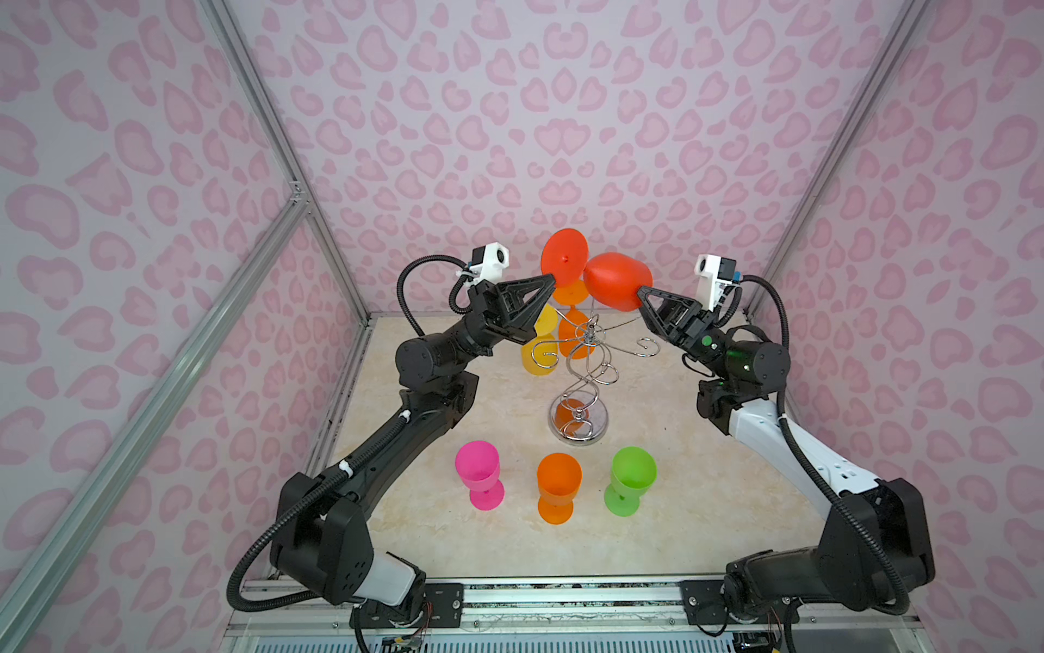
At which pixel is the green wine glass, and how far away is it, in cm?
(634, 472), 80.7 cm
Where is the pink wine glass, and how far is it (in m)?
(477, 463), 0.792 m
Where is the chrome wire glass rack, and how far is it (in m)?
(578, 417), 0.984 m
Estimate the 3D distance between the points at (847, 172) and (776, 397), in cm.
63.1
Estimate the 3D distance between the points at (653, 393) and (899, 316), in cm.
51.1
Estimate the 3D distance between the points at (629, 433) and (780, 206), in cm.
67.2
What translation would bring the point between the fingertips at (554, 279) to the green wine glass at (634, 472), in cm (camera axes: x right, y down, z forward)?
17.2, 33.5, 28.2
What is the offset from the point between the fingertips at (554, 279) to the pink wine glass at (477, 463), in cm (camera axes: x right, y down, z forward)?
-13.8, 31.3, 26.8
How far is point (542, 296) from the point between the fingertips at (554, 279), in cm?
2.7
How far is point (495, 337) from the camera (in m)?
0.549
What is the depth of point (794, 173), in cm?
94.3
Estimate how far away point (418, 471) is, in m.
0.919
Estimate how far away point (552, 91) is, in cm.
82.5
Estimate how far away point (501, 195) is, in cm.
98.4
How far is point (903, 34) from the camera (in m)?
0.713
